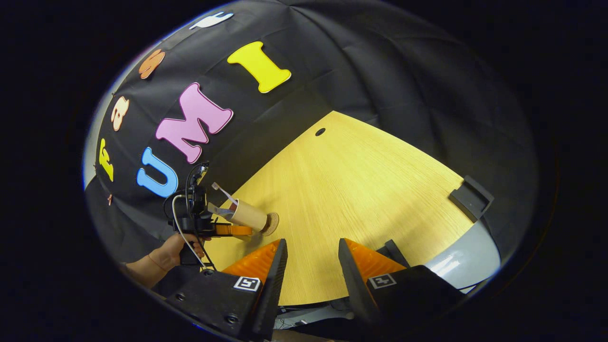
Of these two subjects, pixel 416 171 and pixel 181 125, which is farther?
pixel 181 125

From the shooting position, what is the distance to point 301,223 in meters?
0.342

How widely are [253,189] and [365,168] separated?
1.743ft

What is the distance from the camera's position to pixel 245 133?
2.145 ft

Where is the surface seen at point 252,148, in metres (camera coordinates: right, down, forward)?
(-0.262, -0.149, 0.715)

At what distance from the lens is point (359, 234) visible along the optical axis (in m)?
0.227

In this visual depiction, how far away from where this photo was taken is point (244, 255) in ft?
1.314

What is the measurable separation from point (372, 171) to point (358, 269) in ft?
0.823

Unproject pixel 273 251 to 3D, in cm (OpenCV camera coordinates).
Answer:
(-2.9, 7.9, 12.0)

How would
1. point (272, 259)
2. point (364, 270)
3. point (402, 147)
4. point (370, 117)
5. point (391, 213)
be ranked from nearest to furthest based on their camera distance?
point (364, 270)
point (272, 259)
point (391, 213)
point (402, 147)
point (370, 117)

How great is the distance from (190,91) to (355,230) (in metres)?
0.825

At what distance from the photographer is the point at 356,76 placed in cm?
51.1

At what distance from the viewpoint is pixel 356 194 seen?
289 mm

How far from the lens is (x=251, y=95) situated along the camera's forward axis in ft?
1.783

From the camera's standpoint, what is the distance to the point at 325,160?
44.7 cm

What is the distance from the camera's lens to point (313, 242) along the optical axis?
0.278 meters

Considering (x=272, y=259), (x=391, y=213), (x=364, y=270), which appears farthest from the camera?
(x=391, y=213)

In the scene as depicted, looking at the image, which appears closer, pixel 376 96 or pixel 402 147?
pixel 402 147

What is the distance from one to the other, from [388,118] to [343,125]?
236mm

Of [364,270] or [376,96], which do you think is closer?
[364,270]

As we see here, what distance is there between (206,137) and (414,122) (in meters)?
0.931

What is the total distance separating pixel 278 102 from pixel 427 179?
0.644 meters

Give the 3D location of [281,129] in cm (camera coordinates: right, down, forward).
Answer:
(-11.1, -25.0, 69.3)
